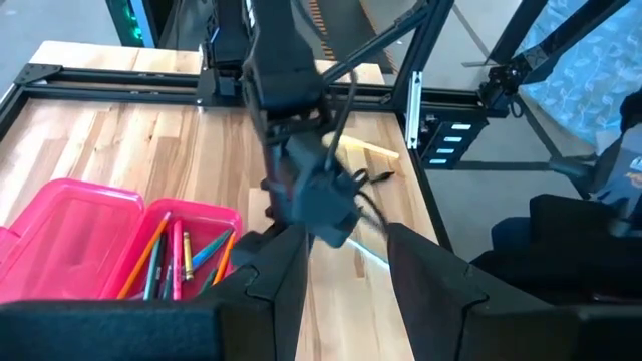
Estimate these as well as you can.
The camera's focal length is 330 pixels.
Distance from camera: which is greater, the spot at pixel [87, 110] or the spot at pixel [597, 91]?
the spot at pixel [597, 91]
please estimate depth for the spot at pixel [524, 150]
218.1cm
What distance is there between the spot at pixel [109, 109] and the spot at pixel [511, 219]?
110.8cm
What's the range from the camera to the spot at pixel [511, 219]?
101.7cm
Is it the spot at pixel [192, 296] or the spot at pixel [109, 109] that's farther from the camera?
the spot at pixel [109, 109]
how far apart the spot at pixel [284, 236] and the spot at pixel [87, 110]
68.9cm
